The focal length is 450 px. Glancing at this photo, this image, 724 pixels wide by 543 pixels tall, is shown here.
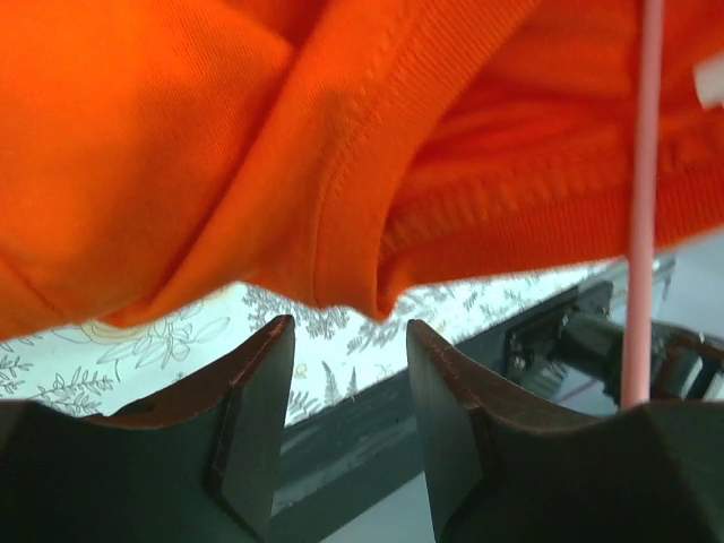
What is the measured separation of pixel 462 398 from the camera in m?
0.080

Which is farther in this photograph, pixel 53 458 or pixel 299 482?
pixel 299 482

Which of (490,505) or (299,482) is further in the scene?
(299,482)

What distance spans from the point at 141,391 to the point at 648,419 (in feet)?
0.762

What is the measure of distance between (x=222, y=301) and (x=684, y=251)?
2.198 ft

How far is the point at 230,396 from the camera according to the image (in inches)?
3.21

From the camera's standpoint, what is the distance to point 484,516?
0.066 meters

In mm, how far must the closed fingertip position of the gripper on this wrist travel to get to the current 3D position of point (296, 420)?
164

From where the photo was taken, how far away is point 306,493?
0.316 metres

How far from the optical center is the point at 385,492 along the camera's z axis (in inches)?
14.80

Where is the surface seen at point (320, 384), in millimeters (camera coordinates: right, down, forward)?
(-21, 71, 292)

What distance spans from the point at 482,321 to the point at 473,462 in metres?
0.335

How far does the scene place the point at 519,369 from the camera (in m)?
0.439

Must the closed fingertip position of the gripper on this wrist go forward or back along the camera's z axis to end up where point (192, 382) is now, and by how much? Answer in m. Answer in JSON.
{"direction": "back", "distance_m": 0.060}

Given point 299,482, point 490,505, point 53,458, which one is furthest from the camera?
point 299,482

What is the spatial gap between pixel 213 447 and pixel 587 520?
0.049 meters

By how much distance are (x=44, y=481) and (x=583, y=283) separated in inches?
20.85

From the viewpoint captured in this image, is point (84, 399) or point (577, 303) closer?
point (84, 399)

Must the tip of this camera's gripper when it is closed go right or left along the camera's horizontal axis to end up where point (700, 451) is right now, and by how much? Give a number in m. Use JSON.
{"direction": "right", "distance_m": 0.026}

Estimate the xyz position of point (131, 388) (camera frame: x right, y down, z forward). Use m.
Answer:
(-0.109, 0.056, 0.217)

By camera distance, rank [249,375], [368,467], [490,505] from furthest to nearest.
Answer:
[368,467] → [249,375] → [490,505]

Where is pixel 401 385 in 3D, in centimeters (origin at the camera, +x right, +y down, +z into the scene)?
(3.7, 8.5, 34.5)

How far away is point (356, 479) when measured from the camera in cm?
34.6

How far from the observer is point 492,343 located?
410 millimetres

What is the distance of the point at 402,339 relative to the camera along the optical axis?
0.329 metres

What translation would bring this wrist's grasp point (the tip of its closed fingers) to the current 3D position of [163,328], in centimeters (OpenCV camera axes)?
(-9.2, 0.8, 6.8)
